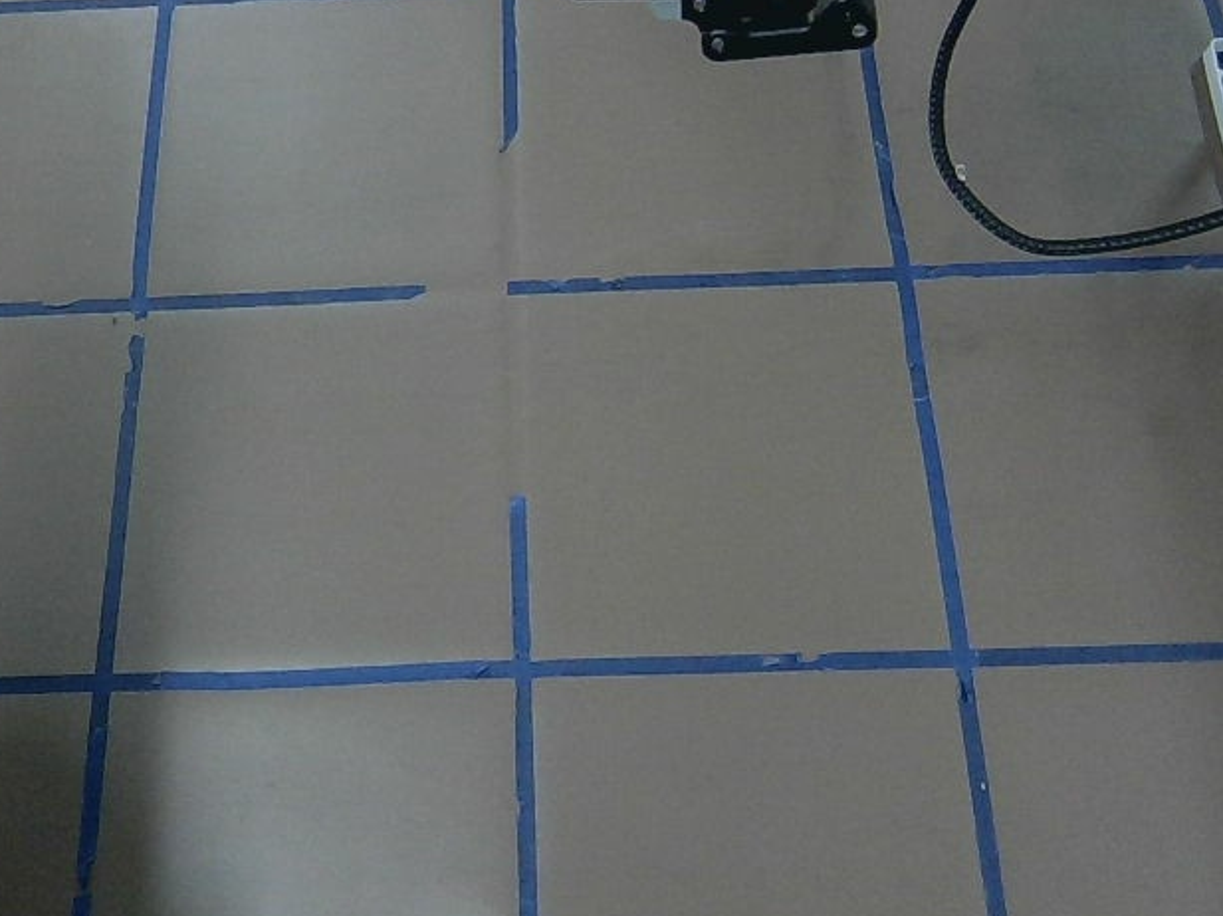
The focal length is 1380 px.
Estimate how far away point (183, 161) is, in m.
0.94
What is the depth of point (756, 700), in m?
0.77
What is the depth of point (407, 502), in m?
0.83
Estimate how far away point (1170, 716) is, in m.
0.76
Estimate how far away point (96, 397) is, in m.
0.87
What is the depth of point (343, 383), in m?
0.87
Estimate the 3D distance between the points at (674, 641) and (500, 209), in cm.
29.7
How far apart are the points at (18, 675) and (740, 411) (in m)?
0.45
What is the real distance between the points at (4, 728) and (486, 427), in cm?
32.6
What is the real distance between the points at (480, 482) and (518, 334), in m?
0.10
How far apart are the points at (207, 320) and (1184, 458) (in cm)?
59.9
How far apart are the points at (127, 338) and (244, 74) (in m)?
0.21
